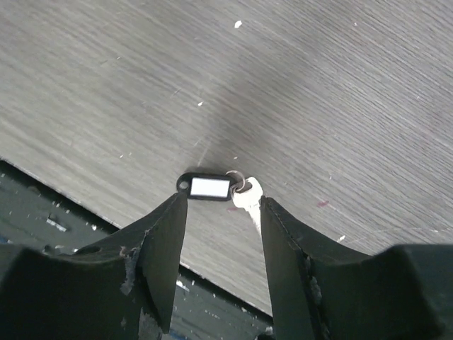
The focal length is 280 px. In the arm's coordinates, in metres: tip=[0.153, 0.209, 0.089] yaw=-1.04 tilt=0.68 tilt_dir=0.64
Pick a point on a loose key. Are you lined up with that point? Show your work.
Loose key: at (244, 200)
Going straight down, the gripper lands at: (232, 174)
Gap right in the image ≈ 0.010 m
Gap up in the image ≈ -0.021 m
Image right, in the arm's axes = (cos(yaw), sin(yaw)) = (cos(-1.04), sin(-1.04)) = (0.506, -0.862)
Image up, in the arm's axes = (-sin(yaw), cos(yaw)) = (0.862, 0.506)
Move = gap right × image right + gap up × image up = 0.010 × (0.506, -0.862) + (-0.021) × (0.862, 0.506) = (-0.013, -0.019) m
New position = tip + move = (0.153, 0.209) + (-0.013, -0.019) = (0.140, 0.190) m
Distance to move = √((-0.013)² + (-0.019)²) = 0.023 m
Lined up (within 0.02 m)? 0.023 ≥ 0.02, so no
